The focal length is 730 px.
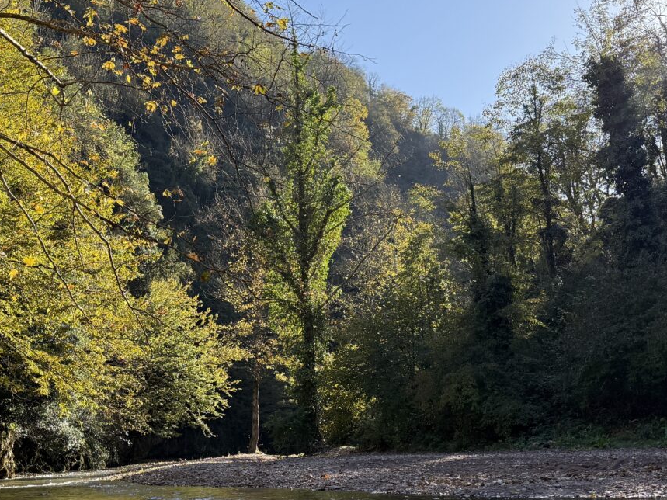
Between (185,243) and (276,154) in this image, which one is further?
(276,154)

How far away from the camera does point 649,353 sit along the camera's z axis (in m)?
18.9

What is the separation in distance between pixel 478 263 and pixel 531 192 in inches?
443

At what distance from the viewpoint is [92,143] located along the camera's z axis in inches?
914

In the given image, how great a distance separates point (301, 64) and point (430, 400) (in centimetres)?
1732

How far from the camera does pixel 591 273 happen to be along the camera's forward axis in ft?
78.6

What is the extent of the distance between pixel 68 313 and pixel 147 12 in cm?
1089

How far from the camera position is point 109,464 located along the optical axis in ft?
110

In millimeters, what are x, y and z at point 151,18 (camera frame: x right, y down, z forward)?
(-1340, -1705, 5309)

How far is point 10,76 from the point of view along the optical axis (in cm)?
1454

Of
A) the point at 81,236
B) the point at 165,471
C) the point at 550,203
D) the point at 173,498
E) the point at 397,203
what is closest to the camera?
the point at 173,498

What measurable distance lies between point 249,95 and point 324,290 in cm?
2124

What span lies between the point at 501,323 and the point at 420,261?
5989mm

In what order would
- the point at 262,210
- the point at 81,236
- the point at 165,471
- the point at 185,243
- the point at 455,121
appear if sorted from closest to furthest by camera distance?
the point at 185,243
the point at 81,236
the point at 165,471
the point at 262,210
the point at 455,121

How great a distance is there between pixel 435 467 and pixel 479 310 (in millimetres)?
7503

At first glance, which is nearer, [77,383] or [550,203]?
[77,383]

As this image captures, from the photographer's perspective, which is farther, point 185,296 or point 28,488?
point 185,296

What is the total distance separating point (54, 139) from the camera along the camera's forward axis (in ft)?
27.4

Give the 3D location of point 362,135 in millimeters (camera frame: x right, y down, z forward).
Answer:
(230, -916, 5790)

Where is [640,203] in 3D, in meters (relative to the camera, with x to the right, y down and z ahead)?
(10.49, -1.62, 24.90)

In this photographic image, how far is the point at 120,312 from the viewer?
15740mm

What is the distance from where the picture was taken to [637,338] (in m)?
19.1

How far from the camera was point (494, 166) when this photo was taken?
115ft
